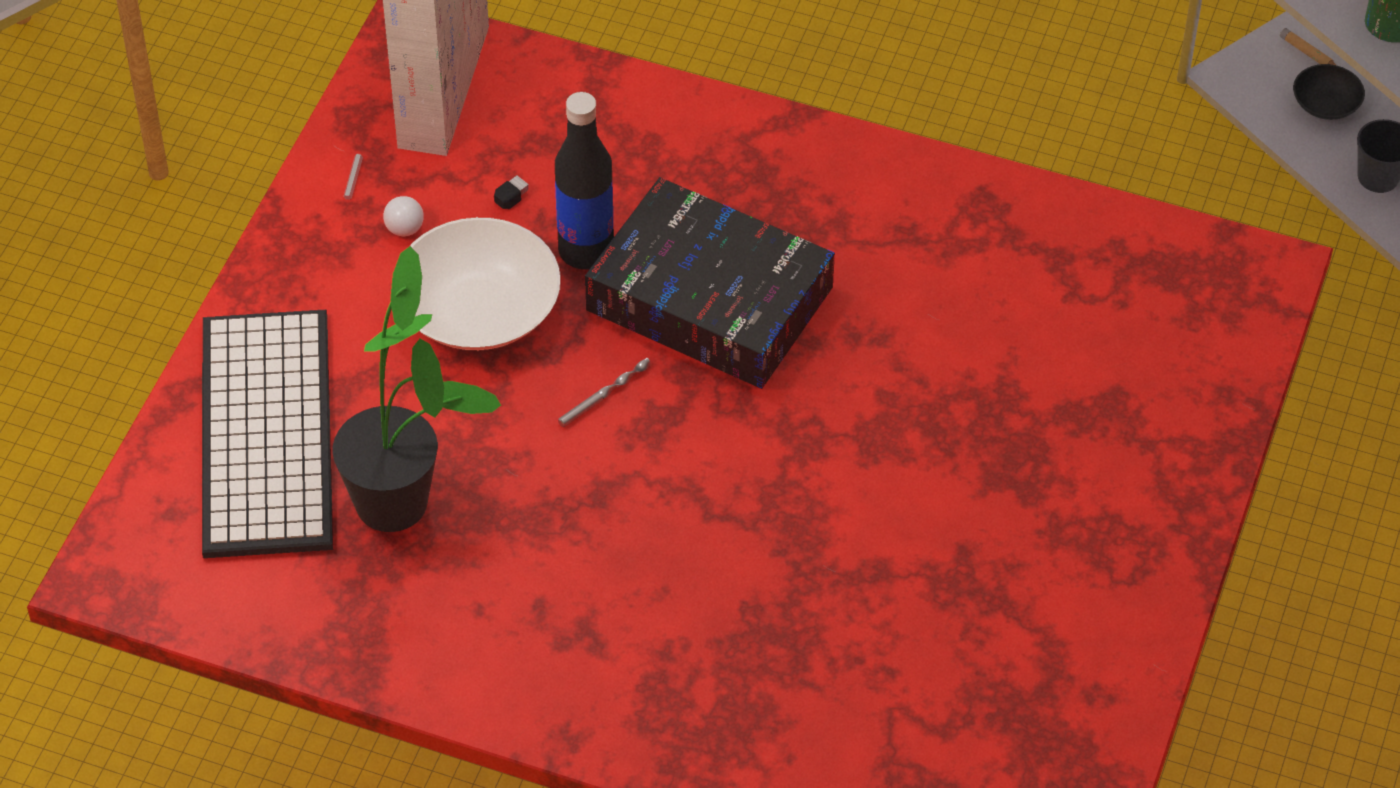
From the viewpoint of this photo, the box seen at <710, 282> is 364 centimeters away.
The depth of the bowl seen at <484, 282> is 371 centimeters.
Between the surface at <602, 95> and the surface at <722, 76>, the one that comes first in depth is the surface at <602, 95>.
Of the pair the surface at <34, 15> and the surface at <192, 429>, the one farther out is the surface at <34, 15>.
Measured from the camera, the ball seen at <403, 216> is 372 centimeters away.
